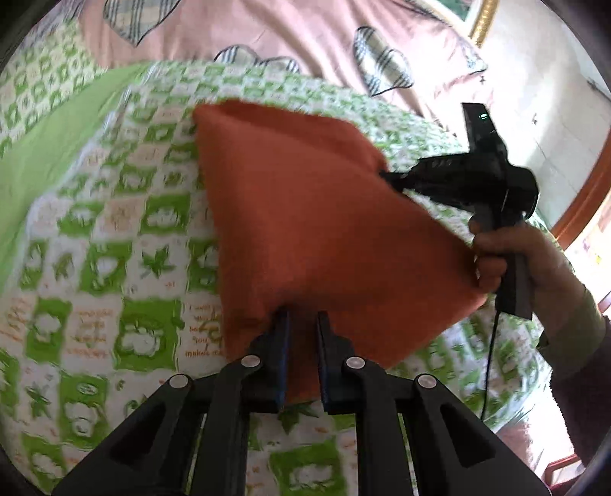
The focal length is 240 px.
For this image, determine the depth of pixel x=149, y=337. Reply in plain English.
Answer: Along the camera's viewing axis, pixel x=149, y=337 is 0.11 meters out.
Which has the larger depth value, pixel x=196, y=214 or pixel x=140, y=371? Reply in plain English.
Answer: Between pixel x=196, y=214 and pixel x=140, y=371, the more distant from the lens is pixel x=196, y=214.
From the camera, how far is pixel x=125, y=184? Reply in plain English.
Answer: From the lens, pixel x=125, y=184 is about 0.16 meters away.
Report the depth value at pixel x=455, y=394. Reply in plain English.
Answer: The distance from the camera to pixel x=455, y=394 is 0.14 meters.
